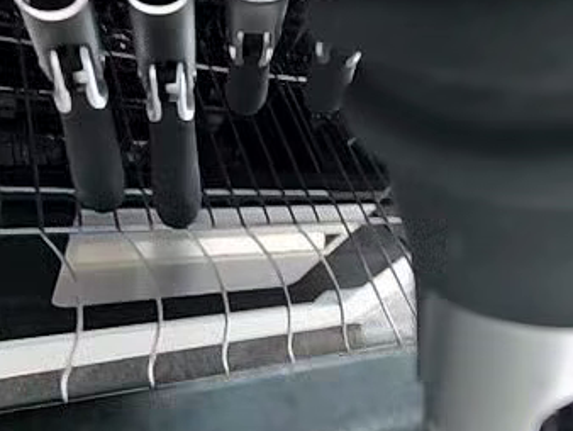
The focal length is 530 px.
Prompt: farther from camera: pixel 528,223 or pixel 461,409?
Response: pixel 461,409

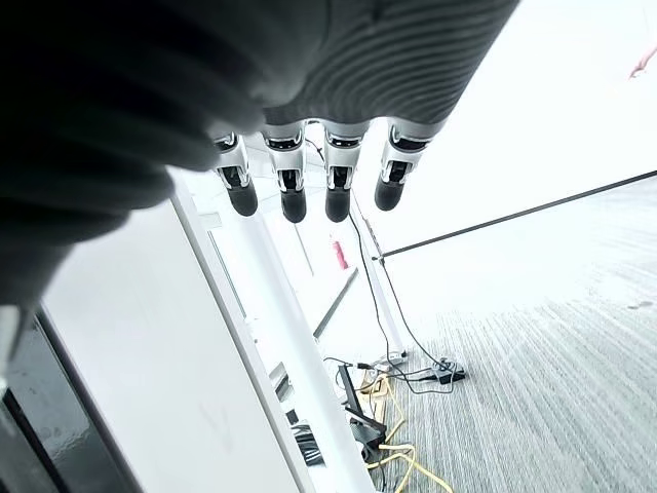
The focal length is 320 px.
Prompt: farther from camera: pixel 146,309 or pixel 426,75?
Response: pixel 146,309

